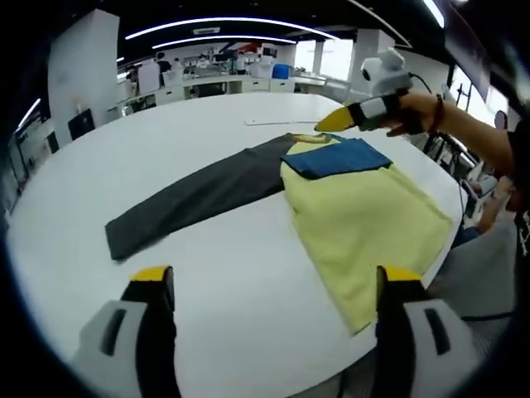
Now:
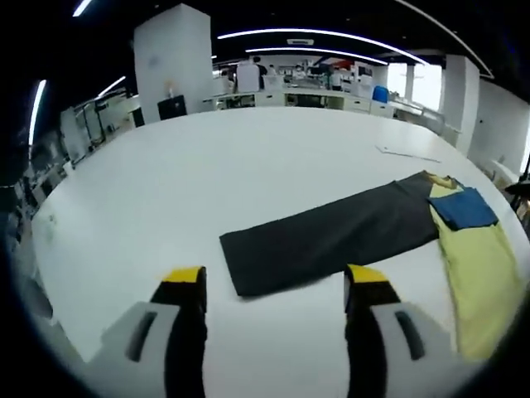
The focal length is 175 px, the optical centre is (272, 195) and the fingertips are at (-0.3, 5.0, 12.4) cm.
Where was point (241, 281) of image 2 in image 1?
[116, 250]
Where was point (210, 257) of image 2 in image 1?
[99, 242]
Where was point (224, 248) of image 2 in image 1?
[107, 232]
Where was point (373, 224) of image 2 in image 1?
[212, 188]
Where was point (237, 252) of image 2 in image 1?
[115, 232]
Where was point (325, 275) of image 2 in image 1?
[166, 234]
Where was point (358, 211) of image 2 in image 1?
[201, 181]
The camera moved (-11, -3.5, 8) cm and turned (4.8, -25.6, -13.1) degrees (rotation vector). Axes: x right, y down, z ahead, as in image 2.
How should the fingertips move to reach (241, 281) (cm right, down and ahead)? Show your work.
Same point in image 1: (116, 250)
Lens distortion: too large to triangulate
Depth ~ 15.9 cm
Right of the camera ~ -3.1 cm
Down from the camera ~ 8.7 cm
From the fingertips = (right, down, depth) - fingertips = (-3.1, 8.7, 15.9) - (-0.3, 5.0, 12.4) = (-2.8, 3.7, 3.5) cm
Would the fingertips close on that exact spot? no
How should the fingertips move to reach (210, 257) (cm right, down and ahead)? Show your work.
Same point in image 1: (99, 242)
Lens distortion: too large to triangulate
Depth ~ 18.4 cm
Right of the camera ~ -7.2 cm
Down from the camera ~ 7.2 cm
From the fingertips = (right, down, depth) - fingertips = (-7.2, 7.2, 18.4) - (-0.3, 5.0, 12.4) = (-6.9, 2.2, 6.0) cm
Would the fingertips close on that exact spot? no
